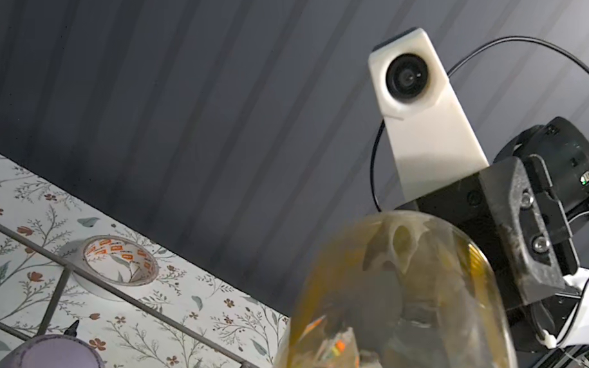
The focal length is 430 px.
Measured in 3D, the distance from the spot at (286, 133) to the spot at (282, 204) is 10.4cm.
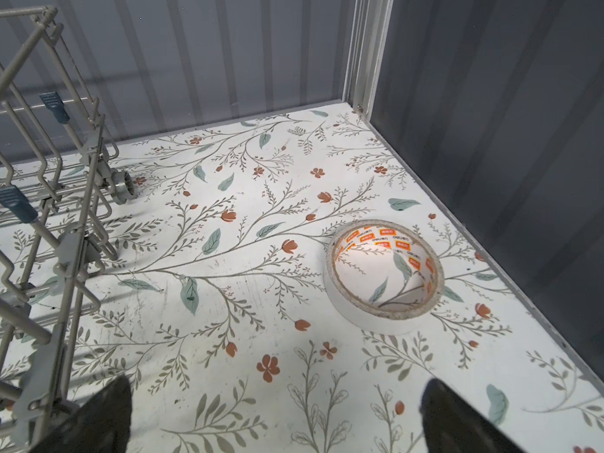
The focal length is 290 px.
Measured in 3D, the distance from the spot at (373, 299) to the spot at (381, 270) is 3.0cm.
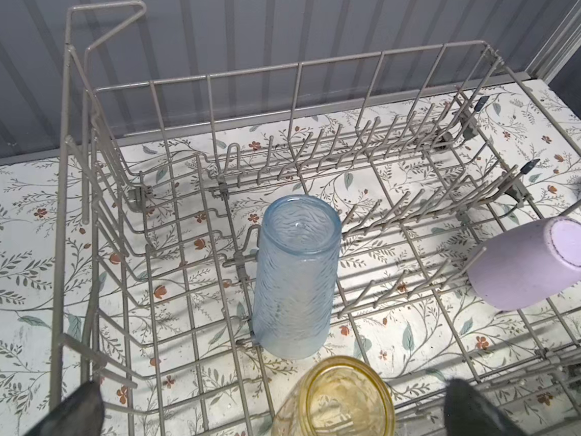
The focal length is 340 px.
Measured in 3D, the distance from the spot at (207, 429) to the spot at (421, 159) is 46.8cm.
